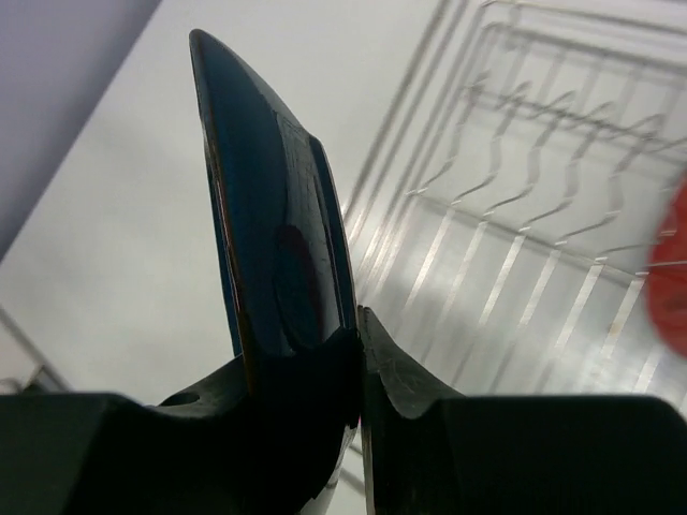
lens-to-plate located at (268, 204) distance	93 millimetres.
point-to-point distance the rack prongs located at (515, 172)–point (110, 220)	465 millimetres.
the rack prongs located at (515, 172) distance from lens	375 millimetres.
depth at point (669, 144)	339 millimetres.
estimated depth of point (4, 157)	512 millimetres.
